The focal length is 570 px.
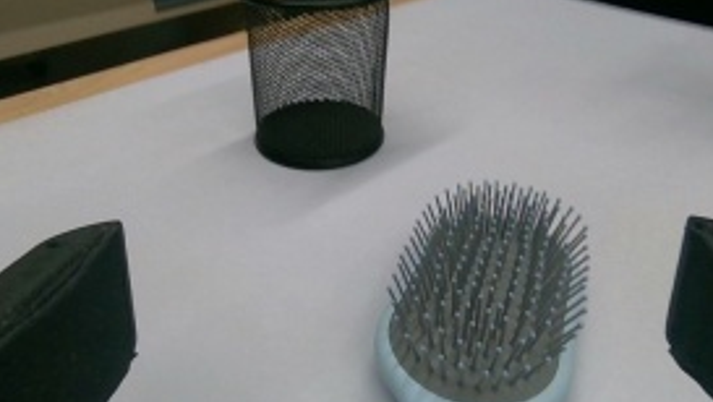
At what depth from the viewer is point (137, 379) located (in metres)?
0.211

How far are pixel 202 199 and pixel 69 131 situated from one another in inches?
5.18

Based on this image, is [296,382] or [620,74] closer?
[296,382]

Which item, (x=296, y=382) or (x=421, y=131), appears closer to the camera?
(x=296, y=382)

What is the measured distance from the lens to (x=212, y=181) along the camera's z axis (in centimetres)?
32.4

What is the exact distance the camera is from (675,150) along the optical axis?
1.165 feet

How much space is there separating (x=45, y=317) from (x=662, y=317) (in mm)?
241

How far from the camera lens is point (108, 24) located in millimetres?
1424

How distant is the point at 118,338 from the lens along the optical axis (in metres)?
0.083

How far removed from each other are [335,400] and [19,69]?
77.63 inches

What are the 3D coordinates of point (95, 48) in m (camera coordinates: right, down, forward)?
(-0.739, -0.431, 1.577)

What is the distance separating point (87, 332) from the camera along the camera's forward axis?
75 millimetres

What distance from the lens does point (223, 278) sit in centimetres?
25.7

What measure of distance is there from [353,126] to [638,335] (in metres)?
0.180

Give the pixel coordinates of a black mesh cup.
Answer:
(317, 61)

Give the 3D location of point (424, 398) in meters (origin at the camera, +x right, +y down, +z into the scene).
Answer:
(0.022, 0.064, 0.185)

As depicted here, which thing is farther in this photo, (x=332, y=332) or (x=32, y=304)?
(x=332, y=332)

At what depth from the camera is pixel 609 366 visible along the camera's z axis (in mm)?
218

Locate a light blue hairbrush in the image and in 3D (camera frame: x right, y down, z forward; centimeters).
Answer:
(492, 285), at (5.0, 3.2, 21.1)
